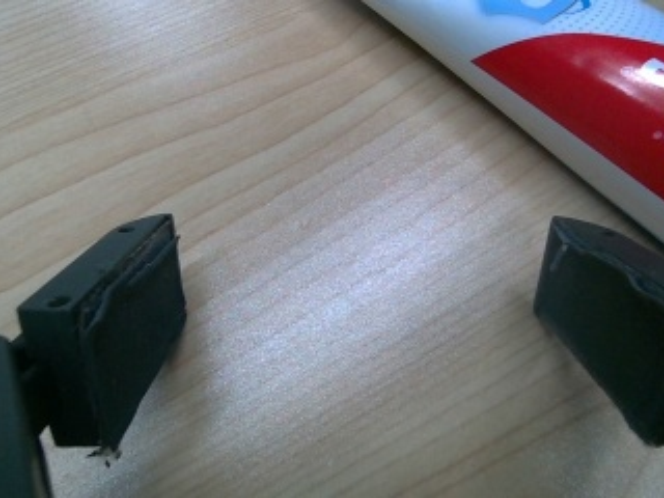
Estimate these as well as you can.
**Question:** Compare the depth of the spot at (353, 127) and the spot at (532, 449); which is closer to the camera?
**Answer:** spot at (532, 449)

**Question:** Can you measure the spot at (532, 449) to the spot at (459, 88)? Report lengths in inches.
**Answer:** 3.9

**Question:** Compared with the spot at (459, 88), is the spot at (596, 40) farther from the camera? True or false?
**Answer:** False.

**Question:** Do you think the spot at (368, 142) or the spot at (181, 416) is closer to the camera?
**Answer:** spot at (181, 416)

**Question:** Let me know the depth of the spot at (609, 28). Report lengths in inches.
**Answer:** 4.1

